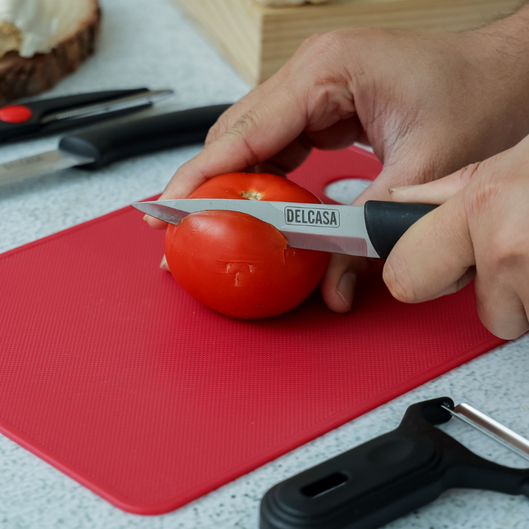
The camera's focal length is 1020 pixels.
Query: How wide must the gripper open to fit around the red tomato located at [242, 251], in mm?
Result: around 59 millimeters
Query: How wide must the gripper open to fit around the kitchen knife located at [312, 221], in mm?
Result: around 17 millimeters
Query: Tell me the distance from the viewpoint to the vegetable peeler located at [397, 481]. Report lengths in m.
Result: around 0.335 meters
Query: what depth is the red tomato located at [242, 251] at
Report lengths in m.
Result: around 0.403 meters
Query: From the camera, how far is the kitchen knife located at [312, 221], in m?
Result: around 0.405 meters
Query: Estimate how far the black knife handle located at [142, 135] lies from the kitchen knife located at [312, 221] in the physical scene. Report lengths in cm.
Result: around 17.7 centimeters
